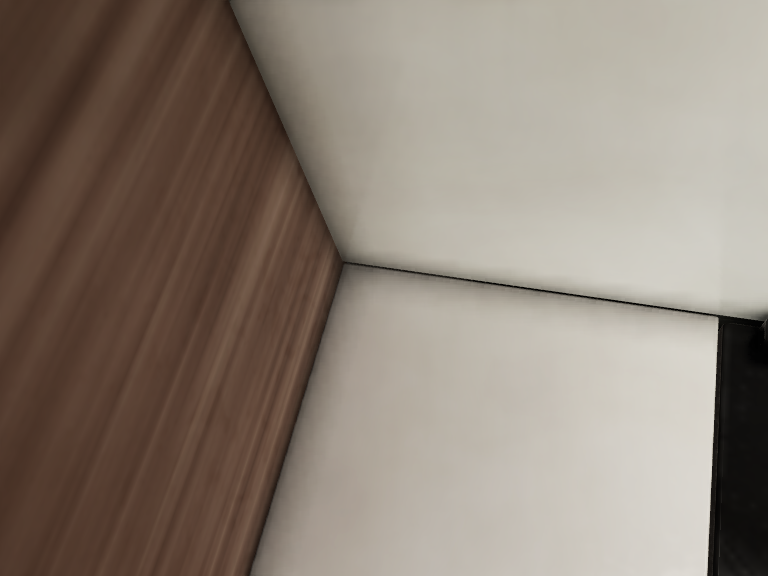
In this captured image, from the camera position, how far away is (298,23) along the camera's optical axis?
18.37 inches

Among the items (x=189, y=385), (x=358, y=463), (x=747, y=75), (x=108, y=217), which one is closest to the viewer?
(x=108, y=217)

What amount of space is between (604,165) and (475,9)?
0.169 metres

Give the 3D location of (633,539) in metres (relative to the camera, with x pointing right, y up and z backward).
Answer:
(0.219, -0.221, -0.603)

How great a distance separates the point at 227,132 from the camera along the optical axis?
0.488 meters

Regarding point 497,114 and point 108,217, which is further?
point 497,114

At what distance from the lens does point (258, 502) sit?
25.33 inches

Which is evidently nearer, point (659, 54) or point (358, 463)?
point (659, 54)

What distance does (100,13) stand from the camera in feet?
1.139

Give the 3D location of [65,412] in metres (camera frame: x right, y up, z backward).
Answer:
(-0.170, -0.066, -0.366)

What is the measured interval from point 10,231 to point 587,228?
45.4 cm

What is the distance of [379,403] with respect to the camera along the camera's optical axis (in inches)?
27.43

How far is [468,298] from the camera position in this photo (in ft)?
2.408

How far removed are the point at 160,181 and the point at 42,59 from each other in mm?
112

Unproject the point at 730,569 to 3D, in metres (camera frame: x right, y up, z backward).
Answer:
(0.294, -0.239, -0.583)

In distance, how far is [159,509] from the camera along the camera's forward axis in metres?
0.473

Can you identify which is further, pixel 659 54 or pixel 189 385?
pixel 189 385

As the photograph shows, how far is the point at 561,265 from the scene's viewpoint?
67.0 cm

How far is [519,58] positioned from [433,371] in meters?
0.350

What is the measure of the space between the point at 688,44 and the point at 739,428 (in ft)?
1.265

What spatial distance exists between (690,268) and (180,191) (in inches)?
17.60

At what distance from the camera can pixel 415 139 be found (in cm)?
54.9

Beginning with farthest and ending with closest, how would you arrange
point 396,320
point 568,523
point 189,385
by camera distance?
point 396,320 > point 568,523 > point 189,385
